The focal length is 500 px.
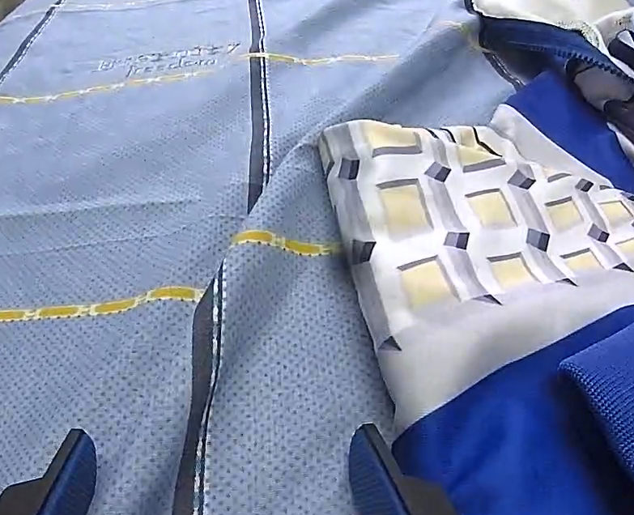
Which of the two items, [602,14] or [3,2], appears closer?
[602,14]

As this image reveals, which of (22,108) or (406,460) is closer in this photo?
(406,460)

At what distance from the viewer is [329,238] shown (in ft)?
0.554

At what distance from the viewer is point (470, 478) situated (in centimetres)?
9.9

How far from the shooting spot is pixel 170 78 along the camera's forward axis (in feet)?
0.819

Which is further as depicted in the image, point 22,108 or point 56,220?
point 22,108

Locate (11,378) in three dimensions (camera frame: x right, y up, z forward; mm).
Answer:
(-92, -36, 128)

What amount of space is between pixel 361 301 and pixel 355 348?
14mm

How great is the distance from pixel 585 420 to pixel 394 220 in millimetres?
76

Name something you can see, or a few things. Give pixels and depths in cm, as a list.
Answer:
- light blue sheet (57, 245): 16.6 cm

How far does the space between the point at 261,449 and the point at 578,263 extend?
10.7 cm

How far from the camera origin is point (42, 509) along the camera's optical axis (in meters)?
0.074

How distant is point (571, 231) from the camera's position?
0.487ft

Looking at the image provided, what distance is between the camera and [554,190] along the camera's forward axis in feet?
0.535

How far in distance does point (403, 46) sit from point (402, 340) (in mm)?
219

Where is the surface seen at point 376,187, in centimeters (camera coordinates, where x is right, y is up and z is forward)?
(1.9, 2.2, 15.5)

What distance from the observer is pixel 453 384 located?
111 millimetres

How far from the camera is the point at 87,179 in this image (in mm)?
192
